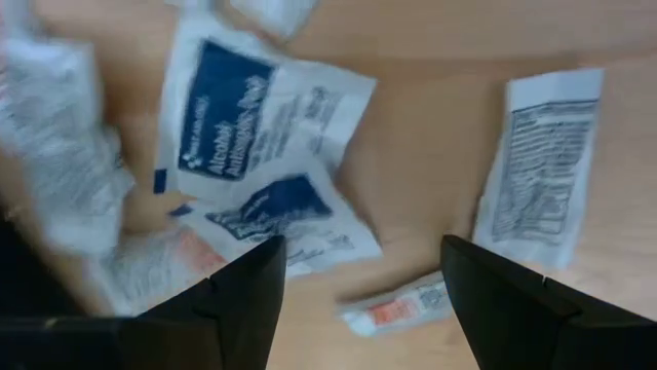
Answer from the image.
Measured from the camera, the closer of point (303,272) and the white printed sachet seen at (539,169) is the white printed sachet seen at (539,169).
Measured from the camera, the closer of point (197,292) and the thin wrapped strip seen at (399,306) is point (197,292).
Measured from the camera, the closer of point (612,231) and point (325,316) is point (612,231).
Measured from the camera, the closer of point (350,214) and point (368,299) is point (350,214).
